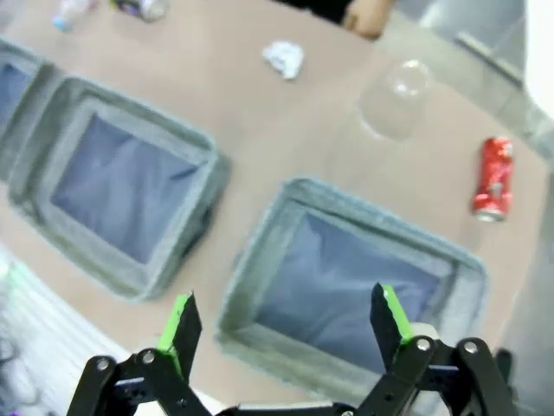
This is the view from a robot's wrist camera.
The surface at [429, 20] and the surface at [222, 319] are 194.0 centimetres apart.
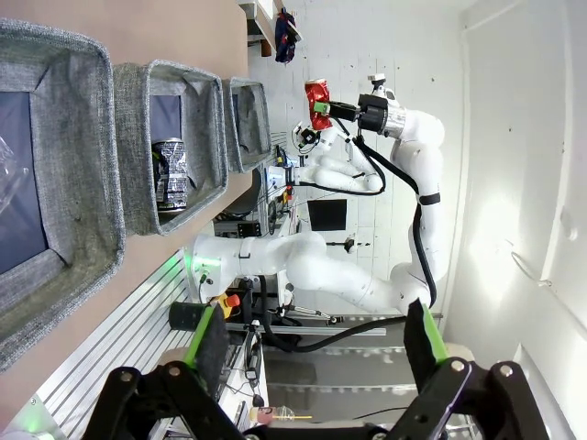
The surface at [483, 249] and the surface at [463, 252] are 50.5 centimetres apart.
